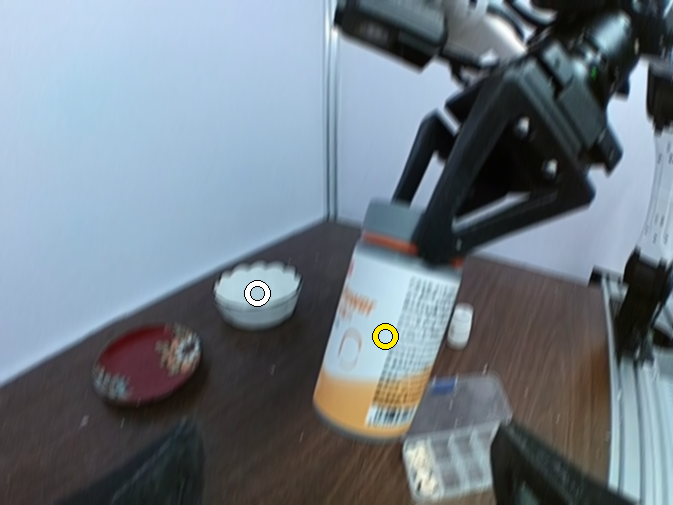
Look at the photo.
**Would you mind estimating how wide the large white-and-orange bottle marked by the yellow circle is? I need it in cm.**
4.9 centimeters, roughly.

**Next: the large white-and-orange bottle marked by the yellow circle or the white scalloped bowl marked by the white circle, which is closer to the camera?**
The large white-and-orange bottle, it seems.

